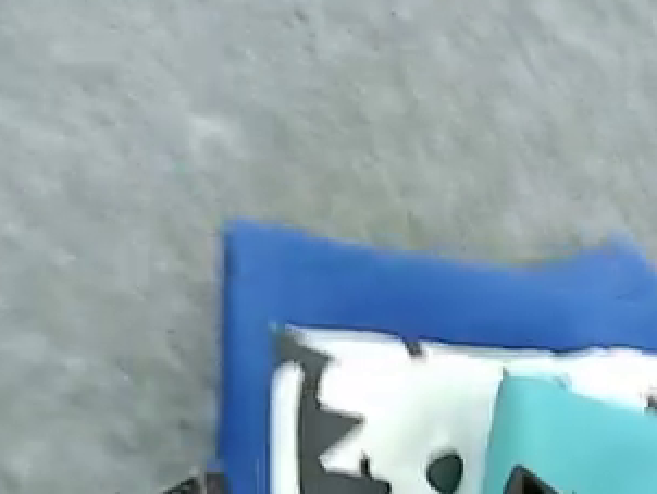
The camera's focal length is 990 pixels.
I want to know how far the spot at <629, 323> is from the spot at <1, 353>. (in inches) About 6.8 in apart.
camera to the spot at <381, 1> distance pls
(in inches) The spot at <381, 1> sits about 12.3 in away.
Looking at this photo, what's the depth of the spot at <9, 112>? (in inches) The camera is 10.1 in from the spot at <9, 112>.
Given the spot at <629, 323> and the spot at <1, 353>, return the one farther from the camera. It's the spot at <629, 323>.
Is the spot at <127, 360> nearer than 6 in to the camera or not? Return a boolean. False
